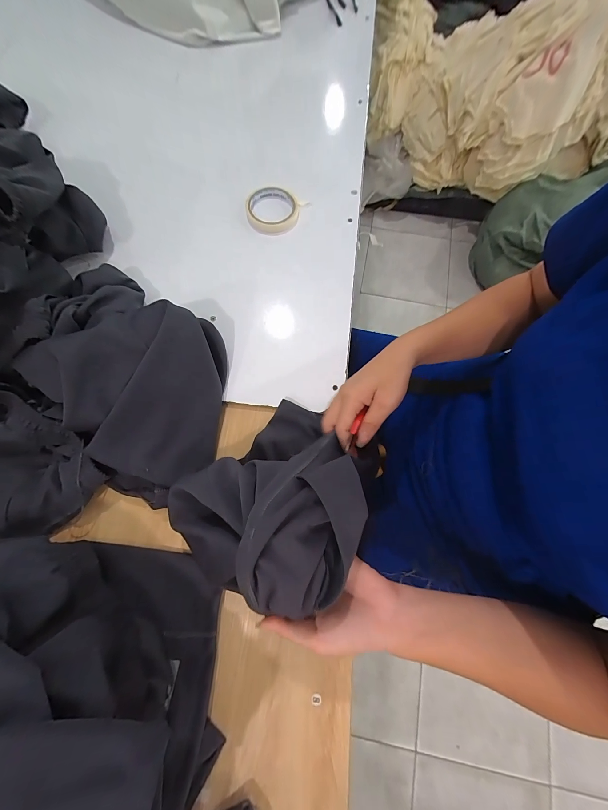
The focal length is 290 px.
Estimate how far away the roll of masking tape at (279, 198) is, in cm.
51.0
